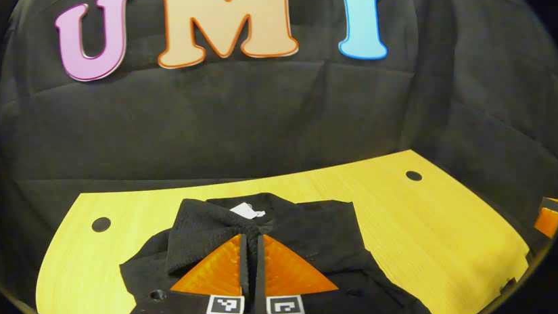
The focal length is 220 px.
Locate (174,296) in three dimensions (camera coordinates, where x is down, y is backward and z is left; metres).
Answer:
(0.066, -0.062, 0.040)

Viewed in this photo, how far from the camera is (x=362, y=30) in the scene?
45.0 cm

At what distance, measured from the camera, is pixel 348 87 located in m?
0.522

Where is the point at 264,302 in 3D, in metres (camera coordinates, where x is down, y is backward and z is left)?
(0.067, -0.068, 0.004)

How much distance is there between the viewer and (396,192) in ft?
1.538

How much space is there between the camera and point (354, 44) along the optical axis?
46.4cm

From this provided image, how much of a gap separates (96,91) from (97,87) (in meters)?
0.014

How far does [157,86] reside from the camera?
17.39 inches

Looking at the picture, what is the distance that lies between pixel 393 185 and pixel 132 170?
725 millimetres

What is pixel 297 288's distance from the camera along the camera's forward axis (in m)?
0.080

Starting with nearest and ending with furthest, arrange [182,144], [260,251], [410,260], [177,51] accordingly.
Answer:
[260,251] → [410,260] → [177,51] → [182,144]

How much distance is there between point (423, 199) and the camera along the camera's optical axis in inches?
16.81

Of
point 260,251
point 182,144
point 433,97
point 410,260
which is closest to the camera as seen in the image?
point 260,251

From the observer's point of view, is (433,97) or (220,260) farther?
(433,97)

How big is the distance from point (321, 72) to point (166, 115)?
41.2cm

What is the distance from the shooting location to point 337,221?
1.267 feet

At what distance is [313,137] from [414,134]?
399mm

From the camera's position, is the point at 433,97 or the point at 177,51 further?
the point at 433,97

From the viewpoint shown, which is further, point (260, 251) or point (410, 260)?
point (410, 260)

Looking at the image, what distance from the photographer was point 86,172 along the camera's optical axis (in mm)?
479

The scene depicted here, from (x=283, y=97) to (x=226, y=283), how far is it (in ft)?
1.607

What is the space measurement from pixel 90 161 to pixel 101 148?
7.3 cm

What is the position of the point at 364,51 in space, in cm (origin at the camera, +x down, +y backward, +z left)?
(-31.5, -47.9, -23.9)
